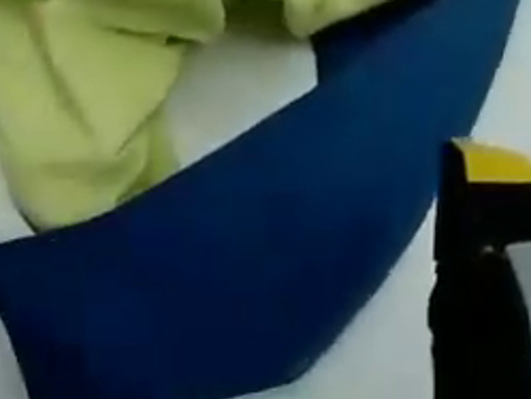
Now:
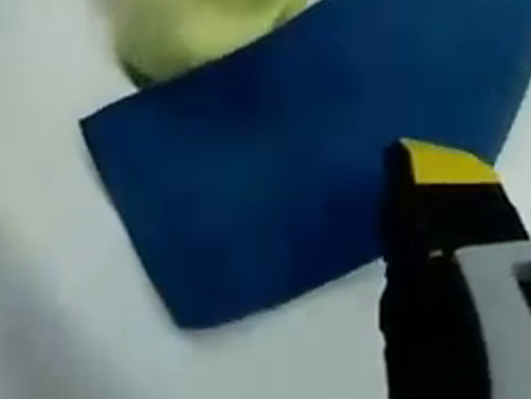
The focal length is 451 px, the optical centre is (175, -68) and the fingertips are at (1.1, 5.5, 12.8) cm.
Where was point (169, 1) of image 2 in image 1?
[25, 169]
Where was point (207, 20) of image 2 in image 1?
[57, 191]
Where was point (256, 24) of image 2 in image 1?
[102, 197]
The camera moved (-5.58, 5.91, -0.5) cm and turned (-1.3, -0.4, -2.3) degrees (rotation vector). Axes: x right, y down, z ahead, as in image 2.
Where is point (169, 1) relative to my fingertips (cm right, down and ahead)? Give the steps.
Match in image 1: (25, 169)
Lens distortion: too large to triangulate
Depth by eye ≈ 15.0 cm
Right of the camera = (x − centre x) × depth ÷ focal length = (169 − 175) × 15.0 ÷ 451 = -0.2 cm
Down from the camera = (y − centre y) × depth ÷ focal length = (1 − (-68)) × 15.0 ÷ 451 = 2.3 cm
From the fingertips = (right, down, depth) − fingertips = (-0.2, 2.3, 15.0) − (1.1, 5.5, 12.8) = (-1.3, -3.2, 2.2) cm
If I closed now, would that point be between the fingertips? no
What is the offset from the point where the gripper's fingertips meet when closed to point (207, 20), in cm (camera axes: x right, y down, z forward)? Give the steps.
Match in image 1: (57, 191)
Lens distortion: too large to triangulate
Depth by eye ≈ 14.7 cm
Right of the camera = (x − centre x) × depth ÷ focal length = (207 − 175) × 14.7 ÷ 451 = 1.0 cm
Down from the camera = (y − centre y) × depth ÷ focal length = (20 − (-68)) × 14.7 ÷ 451 = 2.9 cm
From the fingertips = (right, down, depth) − fingertips = (1.0, 2.9, 14.7) − (1.1, 5.5, 12.8) = (-0.1, -2.6, 1.9) cm
If I closed now, would that point be between the fingertips? no
